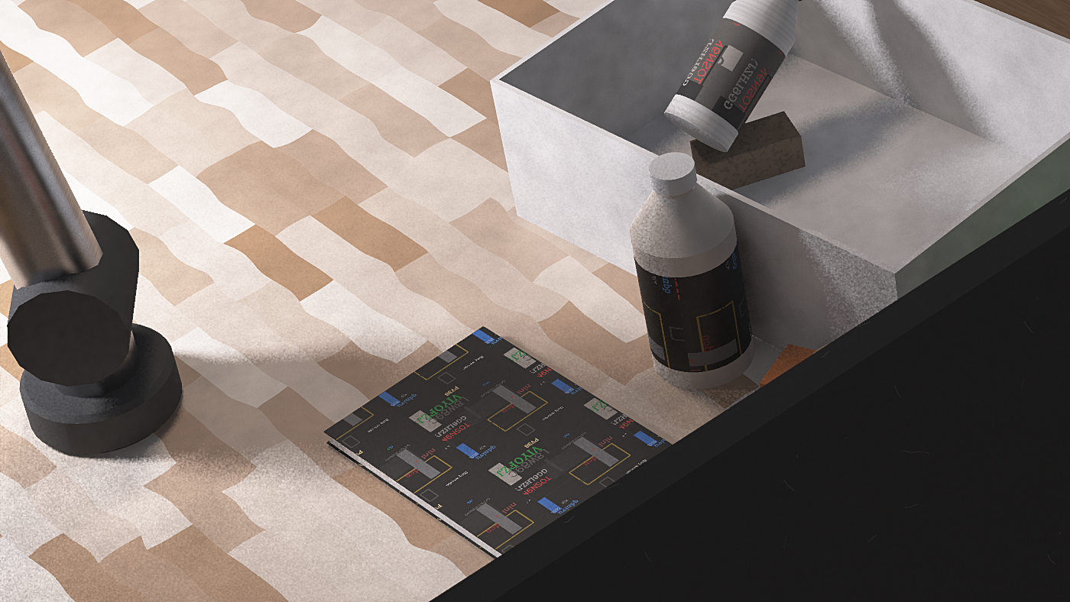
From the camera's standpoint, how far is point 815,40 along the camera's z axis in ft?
9.01

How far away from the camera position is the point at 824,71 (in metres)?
2.75

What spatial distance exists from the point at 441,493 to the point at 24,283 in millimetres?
314

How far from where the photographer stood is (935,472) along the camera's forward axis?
1707 mm

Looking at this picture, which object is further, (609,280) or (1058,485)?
(609,280)

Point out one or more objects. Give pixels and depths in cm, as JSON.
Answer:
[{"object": "bottle", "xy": [690, 279], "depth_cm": 243.7}, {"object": "book", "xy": [493, 441], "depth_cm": 246.9}]

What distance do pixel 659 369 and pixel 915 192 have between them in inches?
9.82

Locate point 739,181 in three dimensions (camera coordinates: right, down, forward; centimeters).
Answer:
(14.6, -8.5, 265.4)

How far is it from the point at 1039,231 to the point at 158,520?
3.077 ft

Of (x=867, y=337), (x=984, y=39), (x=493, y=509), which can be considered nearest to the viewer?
(x=867, y=337)

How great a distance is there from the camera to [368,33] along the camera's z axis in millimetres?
2895

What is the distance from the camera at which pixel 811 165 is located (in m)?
2.67

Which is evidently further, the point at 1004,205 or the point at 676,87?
the point at 676,87

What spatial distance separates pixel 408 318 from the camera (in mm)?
2606

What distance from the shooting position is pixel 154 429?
2546 mm

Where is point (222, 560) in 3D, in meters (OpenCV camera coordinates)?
(-0.204, 0.170, 2.436)

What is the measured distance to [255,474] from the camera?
2.50 metres

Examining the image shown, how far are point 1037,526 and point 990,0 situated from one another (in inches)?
92.27
